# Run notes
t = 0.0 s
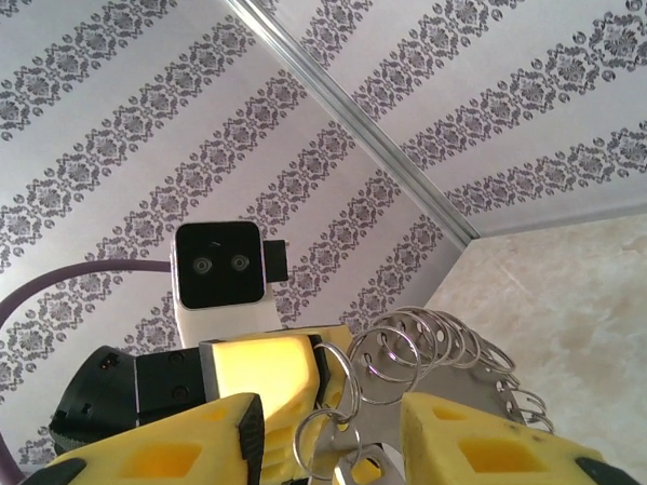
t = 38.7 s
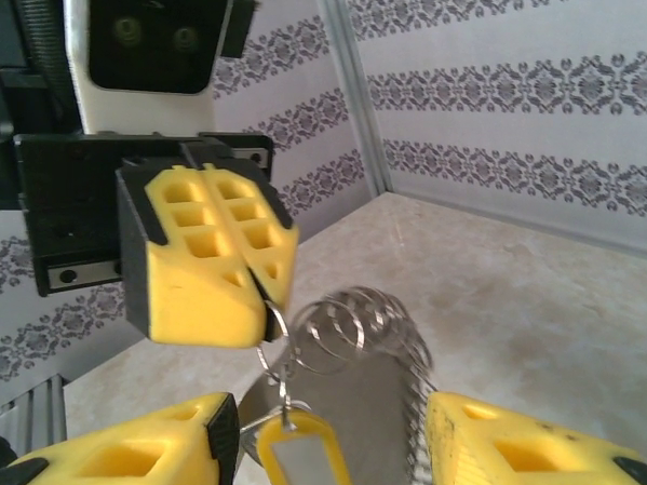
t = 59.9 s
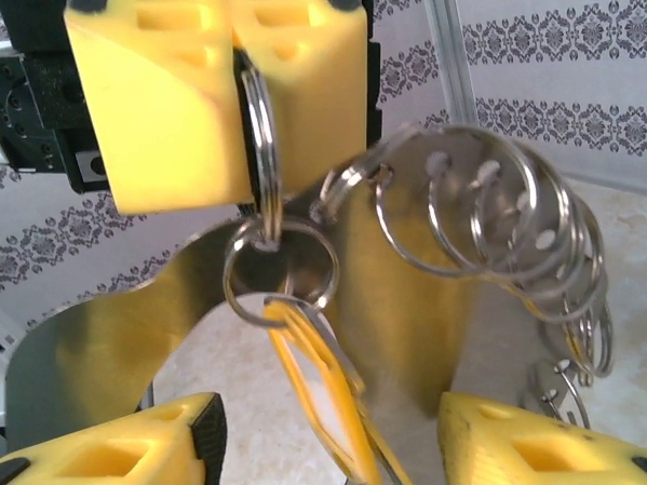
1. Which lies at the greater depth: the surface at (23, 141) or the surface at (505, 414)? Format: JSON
{"result": "surface at (23, 141)"}
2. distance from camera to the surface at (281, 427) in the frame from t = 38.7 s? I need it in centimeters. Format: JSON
{"result_cm": 11.6}
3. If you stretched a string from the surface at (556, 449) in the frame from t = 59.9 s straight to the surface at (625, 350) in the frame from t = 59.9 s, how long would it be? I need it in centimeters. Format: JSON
{"result_cm": 40.6}
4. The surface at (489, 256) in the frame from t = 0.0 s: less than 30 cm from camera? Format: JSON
{"result": false}
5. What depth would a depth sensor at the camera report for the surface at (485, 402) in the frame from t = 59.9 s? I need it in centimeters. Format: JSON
{"result_cm": 8.1}
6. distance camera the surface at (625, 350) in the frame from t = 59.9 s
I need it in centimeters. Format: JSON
{"result_cm": 38.8}
